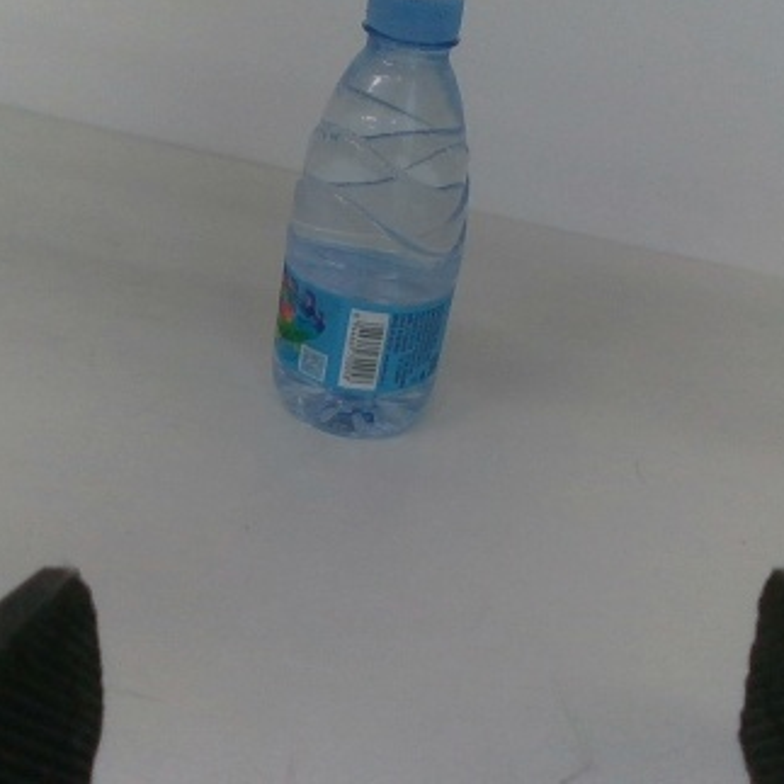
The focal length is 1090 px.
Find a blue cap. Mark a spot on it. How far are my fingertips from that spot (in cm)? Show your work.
Where the fingertips would meet: pixel (425, 648), depth ≈ 11.9 cm
Blue cap: pixel (413, 6), depth ≈ 35.1 cm
Ahead = object depth − fingertip depth = 35.1 − 11.9 = 23.2 cm
Right of the fingertips ≈ 1.1 cm
Down from the fingertips ≈ -14.3 cm
Distance = √(ahead² + right² + down²) = √(23.2² + 1.1² + (-14.3)²) = 27.3 cm
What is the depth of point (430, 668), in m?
0.323
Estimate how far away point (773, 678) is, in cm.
11.1
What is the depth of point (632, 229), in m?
0.633
